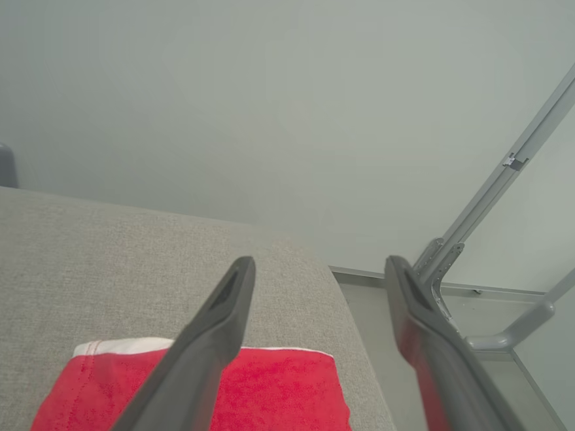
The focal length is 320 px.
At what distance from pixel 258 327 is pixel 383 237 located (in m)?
0.557

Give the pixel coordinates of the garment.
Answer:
[282, 393]

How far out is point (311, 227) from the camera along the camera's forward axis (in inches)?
28.35

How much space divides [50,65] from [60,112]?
7.0cm

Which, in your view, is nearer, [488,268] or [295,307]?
[295,307]

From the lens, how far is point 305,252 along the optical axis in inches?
14.80

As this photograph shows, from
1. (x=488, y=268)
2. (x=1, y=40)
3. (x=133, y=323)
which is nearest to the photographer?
(x=133, y=323)

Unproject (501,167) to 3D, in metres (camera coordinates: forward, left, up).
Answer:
(0.681, -0.473, 0.109)

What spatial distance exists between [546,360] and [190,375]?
3.029ft

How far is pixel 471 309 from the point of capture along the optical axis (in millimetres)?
971

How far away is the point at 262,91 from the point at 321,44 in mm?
117

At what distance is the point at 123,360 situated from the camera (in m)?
0.172

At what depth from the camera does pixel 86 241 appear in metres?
0.285

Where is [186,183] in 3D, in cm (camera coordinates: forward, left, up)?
(62.6, 18.8, 6.0)

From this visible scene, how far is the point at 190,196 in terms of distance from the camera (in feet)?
2.106

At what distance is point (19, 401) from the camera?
17.3cm

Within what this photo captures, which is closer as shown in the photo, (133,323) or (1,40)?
(133,323)

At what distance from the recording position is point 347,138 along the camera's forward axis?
0.608 metres
